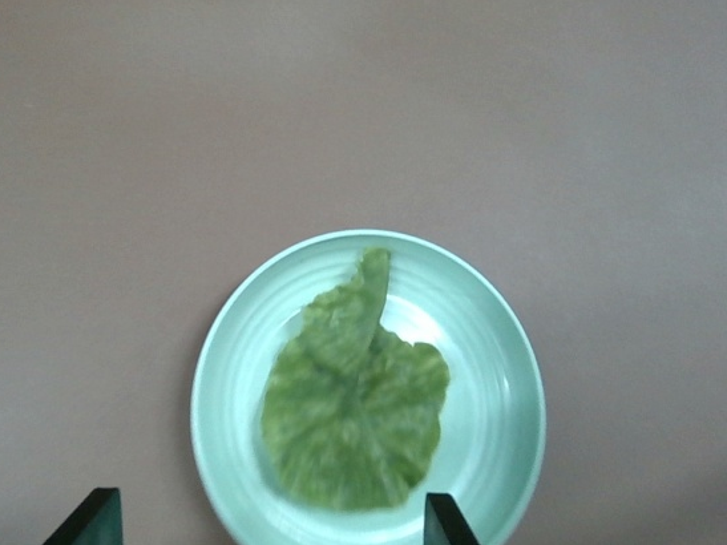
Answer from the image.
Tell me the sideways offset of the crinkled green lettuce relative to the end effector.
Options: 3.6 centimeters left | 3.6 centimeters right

3.6 centimeters right

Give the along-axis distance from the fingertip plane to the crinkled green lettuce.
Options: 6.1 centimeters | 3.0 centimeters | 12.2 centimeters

12.2 centimeters

